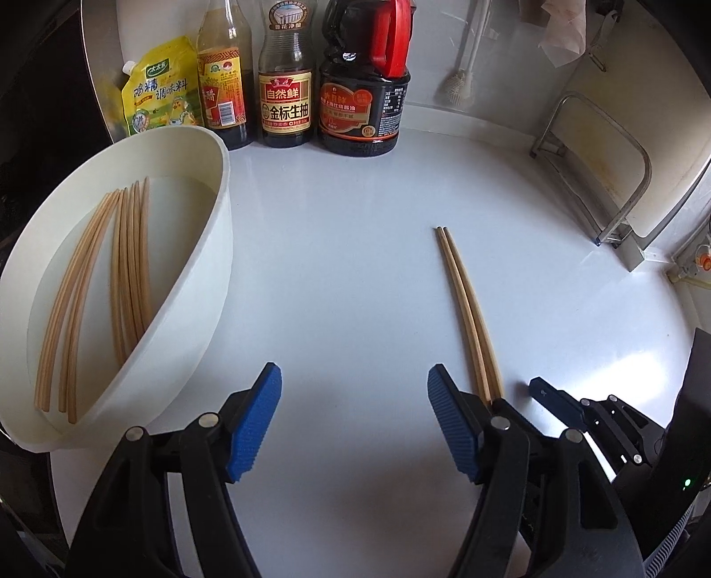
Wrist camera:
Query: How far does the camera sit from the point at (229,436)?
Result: 6.9 cm
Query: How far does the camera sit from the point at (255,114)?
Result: 26.1 cm
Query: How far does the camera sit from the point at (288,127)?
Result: 26.0 cm
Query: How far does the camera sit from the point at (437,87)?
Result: 29.2 cm
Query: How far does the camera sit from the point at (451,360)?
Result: 17.7 cm
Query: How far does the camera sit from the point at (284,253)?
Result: 20.8 cm
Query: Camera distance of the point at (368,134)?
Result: 25.8 cm
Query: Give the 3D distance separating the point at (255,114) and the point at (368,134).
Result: 14.4 cm
